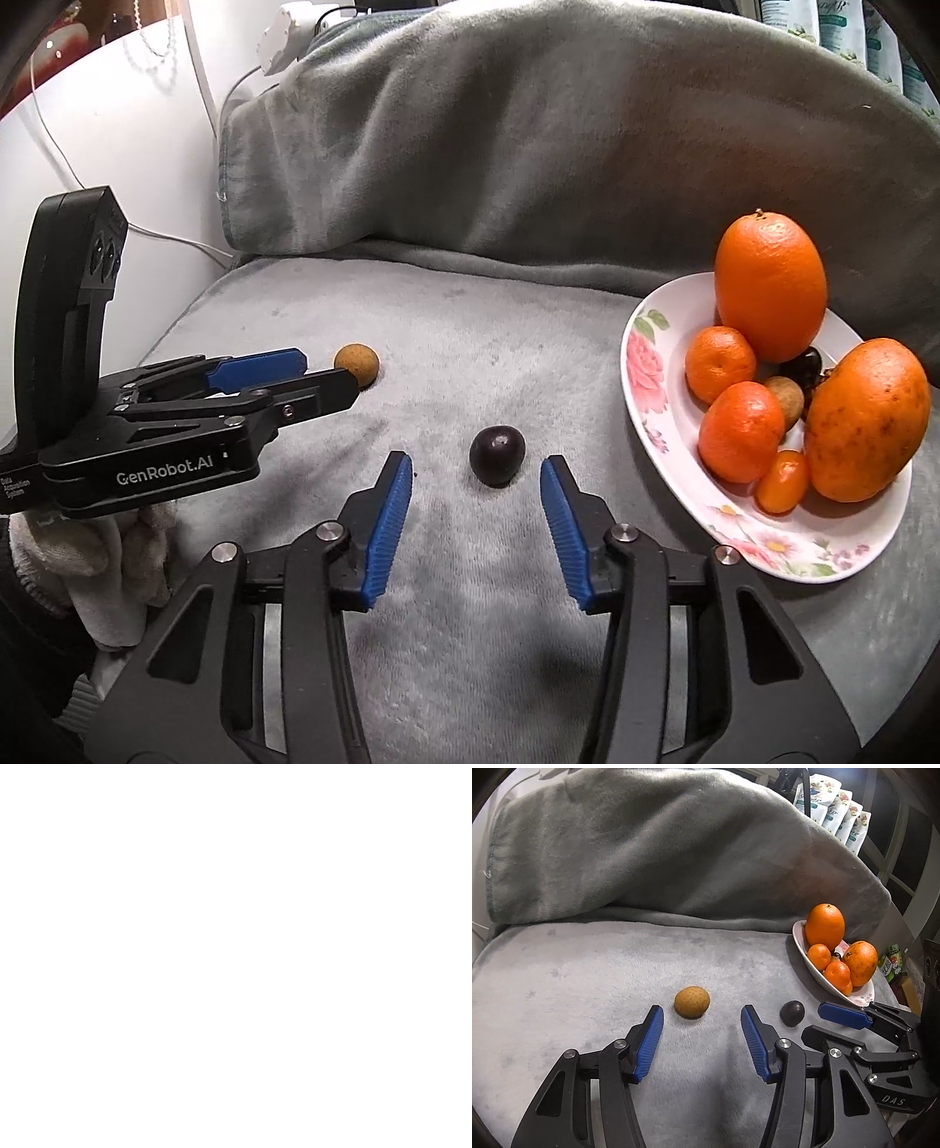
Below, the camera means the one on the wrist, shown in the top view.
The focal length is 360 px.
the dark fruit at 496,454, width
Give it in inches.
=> I'd say 0.9in.
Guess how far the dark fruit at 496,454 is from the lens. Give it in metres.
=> That's 0.140m.
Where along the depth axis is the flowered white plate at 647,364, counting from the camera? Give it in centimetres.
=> That's 14.7cm.
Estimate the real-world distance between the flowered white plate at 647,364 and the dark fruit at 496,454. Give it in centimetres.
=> Estimated: 7.6cm.
